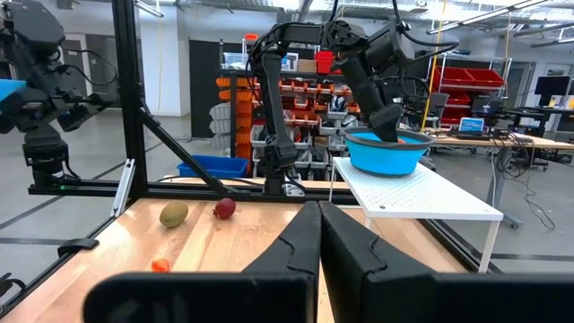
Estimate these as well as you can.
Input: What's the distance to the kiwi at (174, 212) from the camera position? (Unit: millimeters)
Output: 628 mm.
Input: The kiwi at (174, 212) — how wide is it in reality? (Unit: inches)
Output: 2.5 in.
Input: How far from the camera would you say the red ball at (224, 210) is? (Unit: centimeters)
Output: 66.9 cm.
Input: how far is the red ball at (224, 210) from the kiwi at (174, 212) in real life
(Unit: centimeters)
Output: 10.9 cm.
